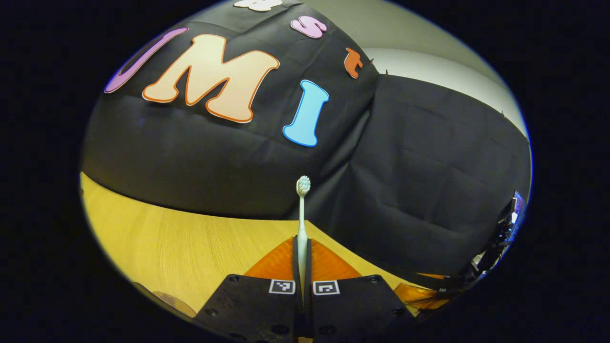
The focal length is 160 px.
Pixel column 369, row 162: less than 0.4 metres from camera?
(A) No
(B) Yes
A

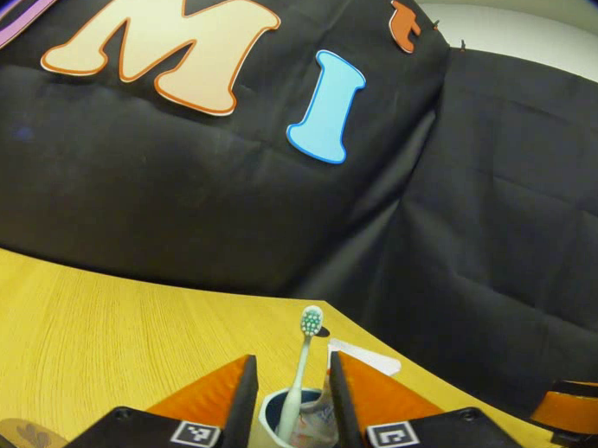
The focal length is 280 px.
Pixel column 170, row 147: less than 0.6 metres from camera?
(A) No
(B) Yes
B

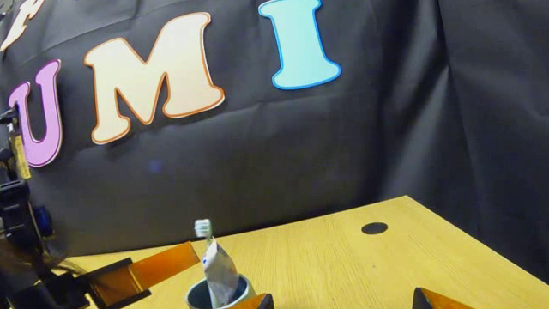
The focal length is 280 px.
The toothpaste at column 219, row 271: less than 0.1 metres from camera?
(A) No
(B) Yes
A

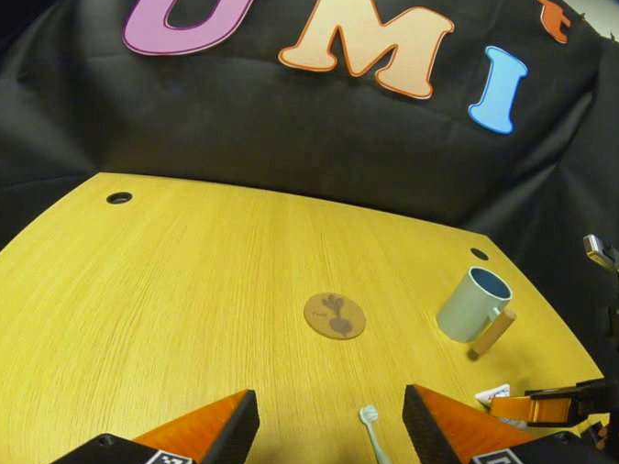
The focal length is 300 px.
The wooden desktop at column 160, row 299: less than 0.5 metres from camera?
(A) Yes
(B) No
A

